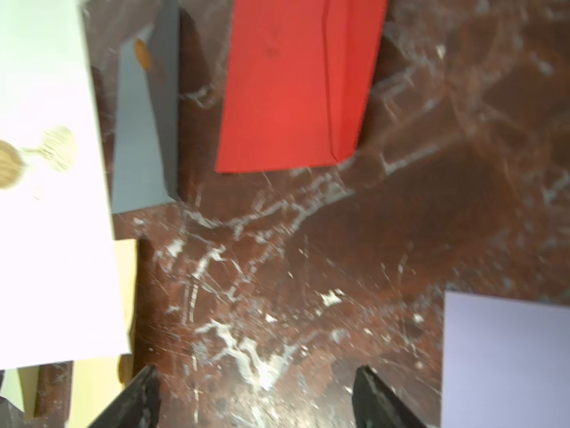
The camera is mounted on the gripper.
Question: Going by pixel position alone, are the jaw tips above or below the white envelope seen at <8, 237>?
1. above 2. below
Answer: 2

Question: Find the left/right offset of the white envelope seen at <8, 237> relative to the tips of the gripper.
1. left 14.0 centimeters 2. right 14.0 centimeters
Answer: 1

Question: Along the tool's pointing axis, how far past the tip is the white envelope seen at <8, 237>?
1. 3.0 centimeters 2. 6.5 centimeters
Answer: 2

